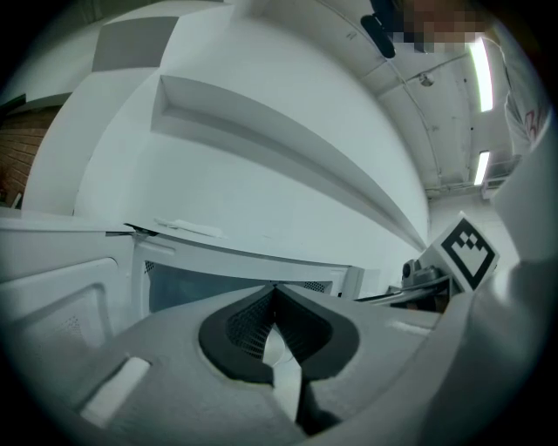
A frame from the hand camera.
(1) Please tell me the depth of the point at (324, 258) as seen from the camera.
Options: 17 cm | 67 cm | 33 cm
Solution: 67 cm
(2) Can you tell how far the point at (363, 276) is from the camera?
Options: 37 cm | 63 cm | 21 cm
Solution: 21 cm
(3) Would the point at (240, 197) be more than 97 cm from the camera in this shot?
Options: No | Yes
Solution: No
(4) From the camera's point of view, which is nearer: the point at (258, 183) or the point at (320, 219)?
Options: the point at (258, 183) | the point at (320, 219)
Solution: the point at (258, 183)
(5) Tell me the distance from the camera to the point at (220, 146).
Options: 12 cm | 93 cm | 23 cm | 47 cm
Solution: 47 cm
(6) What's the distance between the point at (363, 276) and the point at (220, 146)?
Options: 16 cm | 32 cm | 121 cm | 62 cm
Solution: 62 cm
(7) Give the 3D distance separating the point at (320, 219) and the point at (258, 183).
Options: 73 cm | 37 cm
Solution: 37 cm
(8) I want to know how far the point at (391, 185) is from the camera.
Options: 203 cm | 128 cm | 81 cm
Solution: 81 cm
